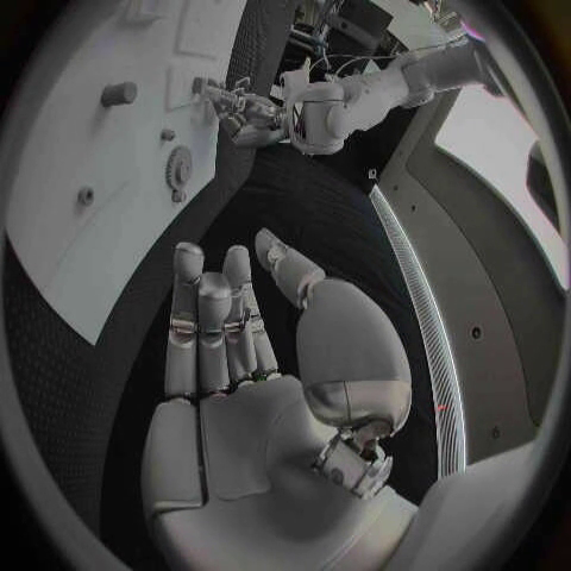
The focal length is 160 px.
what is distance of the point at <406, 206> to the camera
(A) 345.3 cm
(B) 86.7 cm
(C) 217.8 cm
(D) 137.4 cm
C
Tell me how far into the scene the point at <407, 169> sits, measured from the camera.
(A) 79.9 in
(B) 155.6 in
A
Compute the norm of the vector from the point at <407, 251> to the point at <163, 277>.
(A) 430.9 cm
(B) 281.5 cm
B
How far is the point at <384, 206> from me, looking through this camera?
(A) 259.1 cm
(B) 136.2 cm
A
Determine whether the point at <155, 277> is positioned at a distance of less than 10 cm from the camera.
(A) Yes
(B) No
B
